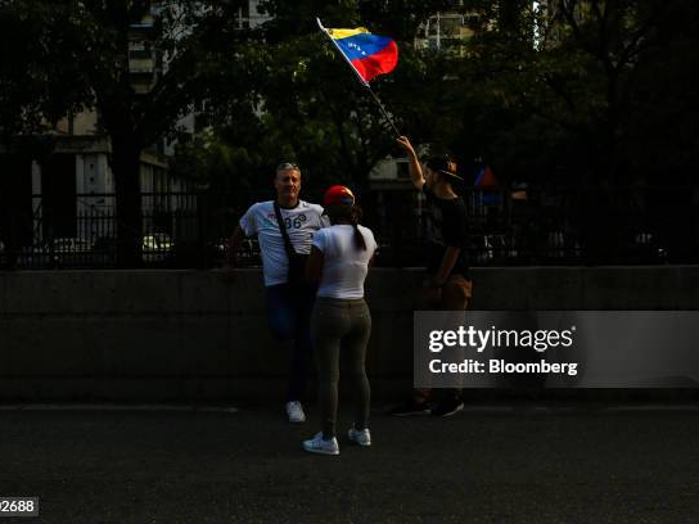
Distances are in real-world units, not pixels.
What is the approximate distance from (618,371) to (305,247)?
10.0ft

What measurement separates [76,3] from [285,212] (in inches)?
314

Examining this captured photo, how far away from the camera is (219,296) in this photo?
858 cm

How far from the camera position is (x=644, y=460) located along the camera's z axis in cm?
606

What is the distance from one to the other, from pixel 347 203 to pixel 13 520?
2.68m

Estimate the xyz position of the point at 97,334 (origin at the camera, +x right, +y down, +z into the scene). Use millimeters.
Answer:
(-2193, 631, 8595)

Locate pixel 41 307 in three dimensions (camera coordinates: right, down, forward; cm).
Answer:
(-268, 40, 862)

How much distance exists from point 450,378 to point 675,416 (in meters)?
1.75

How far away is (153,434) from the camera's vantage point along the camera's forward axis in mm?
6987

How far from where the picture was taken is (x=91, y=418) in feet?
25.3

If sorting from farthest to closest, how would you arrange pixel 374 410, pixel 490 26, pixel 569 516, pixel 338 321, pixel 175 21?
pixel 490 26 > pixel 175 21 > pixel 374 410 > pixel 338 321 > pixel 569 516

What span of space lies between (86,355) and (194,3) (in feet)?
35.7

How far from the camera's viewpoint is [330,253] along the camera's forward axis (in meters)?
6.09

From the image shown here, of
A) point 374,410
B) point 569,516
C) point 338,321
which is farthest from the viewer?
point 374,410

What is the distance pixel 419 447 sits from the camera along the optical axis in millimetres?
6484

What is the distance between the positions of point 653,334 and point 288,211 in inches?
135

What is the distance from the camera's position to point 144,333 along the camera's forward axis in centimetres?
858

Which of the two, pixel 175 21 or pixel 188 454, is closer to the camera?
pixel 188 454

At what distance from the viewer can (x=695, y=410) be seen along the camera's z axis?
26.1 feet

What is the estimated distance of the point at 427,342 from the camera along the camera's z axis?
8.29 metres

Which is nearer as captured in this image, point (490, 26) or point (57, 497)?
point (57, 497)

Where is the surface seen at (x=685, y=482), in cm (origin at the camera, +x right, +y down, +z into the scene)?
(185, 121, 547)

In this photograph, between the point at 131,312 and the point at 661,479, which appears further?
the point at 131,312
